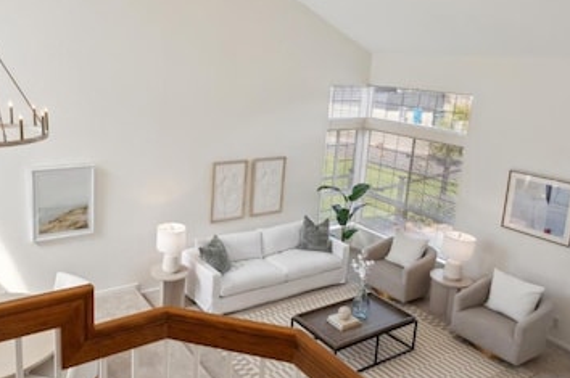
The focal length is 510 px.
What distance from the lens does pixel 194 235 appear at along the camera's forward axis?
668cm

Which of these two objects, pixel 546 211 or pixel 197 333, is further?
pixel 546 211

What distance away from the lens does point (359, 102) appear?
321 inches

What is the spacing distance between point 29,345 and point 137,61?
3248 mm

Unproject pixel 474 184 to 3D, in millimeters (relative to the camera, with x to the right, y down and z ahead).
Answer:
(2324, -88, 6927)

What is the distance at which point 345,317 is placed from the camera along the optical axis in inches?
218

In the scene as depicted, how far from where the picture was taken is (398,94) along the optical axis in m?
7.85

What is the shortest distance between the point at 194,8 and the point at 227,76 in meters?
0.96

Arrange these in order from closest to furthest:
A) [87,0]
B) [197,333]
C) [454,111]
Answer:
[197,333]
[87,0]
[454,111]

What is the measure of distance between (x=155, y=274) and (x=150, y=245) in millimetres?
532

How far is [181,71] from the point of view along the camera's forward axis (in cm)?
594

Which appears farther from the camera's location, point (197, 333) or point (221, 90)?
point (221, 90)

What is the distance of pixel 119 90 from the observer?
18.0 feet

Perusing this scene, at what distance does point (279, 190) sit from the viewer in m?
7.36

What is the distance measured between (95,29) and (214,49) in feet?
5.10

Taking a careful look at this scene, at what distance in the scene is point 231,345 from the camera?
1867mm

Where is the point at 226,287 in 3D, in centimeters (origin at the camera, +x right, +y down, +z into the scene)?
(-72, 115, 604)

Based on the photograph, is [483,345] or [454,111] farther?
[454,111]

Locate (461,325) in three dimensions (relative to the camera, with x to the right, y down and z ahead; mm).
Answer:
(1870, 1476, 6111)

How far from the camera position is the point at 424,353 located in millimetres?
5898

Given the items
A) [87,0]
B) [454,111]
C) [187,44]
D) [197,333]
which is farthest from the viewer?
[454,111]

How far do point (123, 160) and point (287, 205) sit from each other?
106 inches

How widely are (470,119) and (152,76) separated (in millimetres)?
4031
